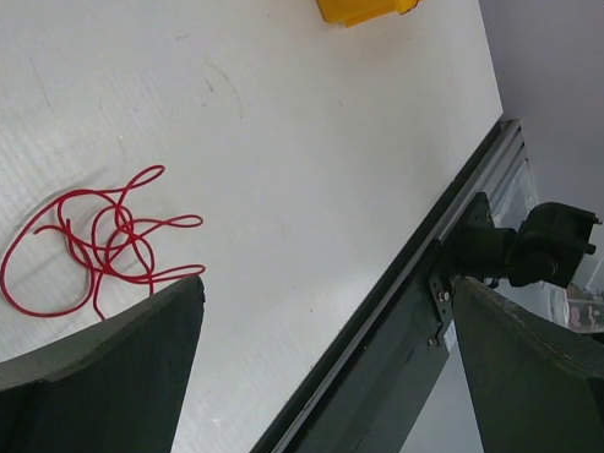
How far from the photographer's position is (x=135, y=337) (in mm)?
100

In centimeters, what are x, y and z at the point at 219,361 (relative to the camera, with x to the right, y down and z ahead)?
(-5.6, 9.2, 33.1)

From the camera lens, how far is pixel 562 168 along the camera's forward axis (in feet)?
2.56

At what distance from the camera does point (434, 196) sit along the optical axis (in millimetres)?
564

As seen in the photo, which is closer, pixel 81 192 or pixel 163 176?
pixel 81 192

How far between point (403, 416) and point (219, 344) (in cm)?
26.2

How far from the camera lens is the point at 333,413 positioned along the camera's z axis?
0.42 metres

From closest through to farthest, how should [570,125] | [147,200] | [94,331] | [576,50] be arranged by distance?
[94,331] → [147,200] → [576,50] → [570,125]

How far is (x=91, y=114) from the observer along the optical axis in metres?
0.27

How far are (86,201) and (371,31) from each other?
0.33m

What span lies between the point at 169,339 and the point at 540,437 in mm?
85

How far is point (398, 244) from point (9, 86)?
37.1cm

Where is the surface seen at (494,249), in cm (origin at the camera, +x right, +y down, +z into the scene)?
(22.3, 2.6, 54.3)

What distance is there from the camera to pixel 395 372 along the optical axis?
488mm

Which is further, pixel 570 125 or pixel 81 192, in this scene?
pixel 570 125

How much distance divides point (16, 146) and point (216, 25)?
15.4 cm

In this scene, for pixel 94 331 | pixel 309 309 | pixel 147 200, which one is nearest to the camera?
pixel 94 331

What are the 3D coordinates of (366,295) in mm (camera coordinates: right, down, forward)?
(63, 67, 460)

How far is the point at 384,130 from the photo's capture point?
482 millimetres

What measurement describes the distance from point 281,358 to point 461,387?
1.094ft

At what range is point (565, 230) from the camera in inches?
19.58

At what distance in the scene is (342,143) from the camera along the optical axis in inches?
17.00

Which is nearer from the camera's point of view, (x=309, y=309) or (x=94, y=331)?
(x=94, y=331)
